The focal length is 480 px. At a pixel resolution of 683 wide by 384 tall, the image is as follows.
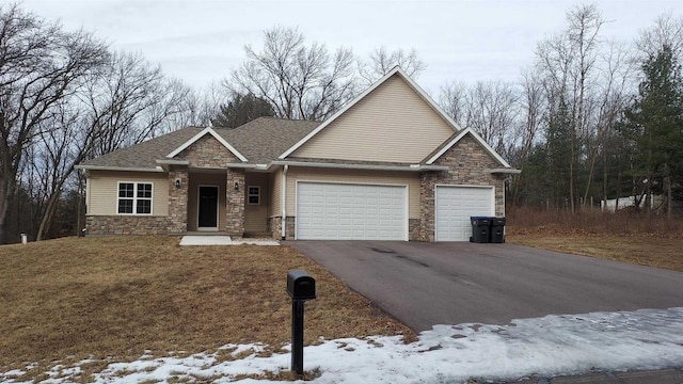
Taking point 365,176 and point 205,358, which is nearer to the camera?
point 205,358

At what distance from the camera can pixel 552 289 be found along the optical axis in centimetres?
934

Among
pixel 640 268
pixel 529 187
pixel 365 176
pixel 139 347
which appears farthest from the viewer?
pixel 529 187

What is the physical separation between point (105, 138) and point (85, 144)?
5.35ft

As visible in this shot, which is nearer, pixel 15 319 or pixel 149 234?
pixel 15 319

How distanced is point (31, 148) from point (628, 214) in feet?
138

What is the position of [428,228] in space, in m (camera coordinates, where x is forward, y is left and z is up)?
(17.56, -3.18, -1.35)

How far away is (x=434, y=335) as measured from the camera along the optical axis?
239 inches

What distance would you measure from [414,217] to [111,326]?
12113 mm

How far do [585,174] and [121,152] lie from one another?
30.2m

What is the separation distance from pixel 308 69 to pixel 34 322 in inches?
1388

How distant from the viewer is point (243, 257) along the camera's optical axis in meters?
12.5

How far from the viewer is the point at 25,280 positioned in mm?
11047

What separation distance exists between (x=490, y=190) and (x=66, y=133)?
113ft

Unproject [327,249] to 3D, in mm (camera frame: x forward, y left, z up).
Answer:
(14422, 432, -1714)

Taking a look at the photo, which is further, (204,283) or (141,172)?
(141,172)

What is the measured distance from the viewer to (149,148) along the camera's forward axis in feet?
69.7

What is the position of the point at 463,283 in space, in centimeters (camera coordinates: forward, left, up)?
(977, -249, -186)

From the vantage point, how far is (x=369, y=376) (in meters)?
4.60

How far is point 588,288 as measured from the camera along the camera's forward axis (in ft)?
31.3

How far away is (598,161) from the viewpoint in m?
38.6

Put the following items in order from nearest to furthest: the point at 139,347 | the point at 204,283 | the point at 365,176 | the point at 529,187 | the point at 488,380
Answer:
the point at 488,380 < the point at 139,347 < the point at 204,283 < the point at 365,176 < the point at 529,187

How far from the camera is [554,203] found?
35031mm
